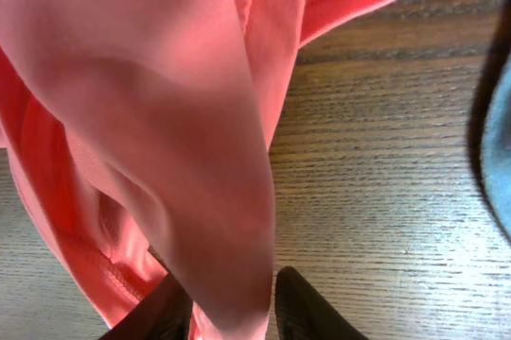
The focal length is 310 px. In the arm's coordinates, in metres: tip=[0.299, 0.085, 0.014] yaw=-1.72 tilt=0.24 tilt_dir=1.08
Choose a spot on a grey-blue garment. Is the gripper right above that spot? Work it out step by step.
Grey-blue garment: pixel (510, 142)
Spot straight below the gripper: (247, 237)
Gap right in the image ≈ 0.073 m
Gap up in the image ≈ 0.043 m
Image right, in the arm's axes = (cos(yaw), sin(yaw)) = (cos(-1.72), sin(-1.72)) = (-0.149, -0.989)
Image up, in the arm's axes = (-sin(yaw), cos(yaw)) = (0.989, -0.149)
Move = gap right · image right + gap up · image up = 0.073 · (-0.149, -0.989) + 0.043 · (0.989, -0.149) = (0.032, -0.079) m
Goal = tip + move = (0.299, 0.085) + (0.032, -0.079) = (0.331, 0.006) m
Distance to move = √(0.032² + (-0.079)²) = 0.085 m
Lined up (within 0.02 m)? 0.085 ≥ 0.02, so no
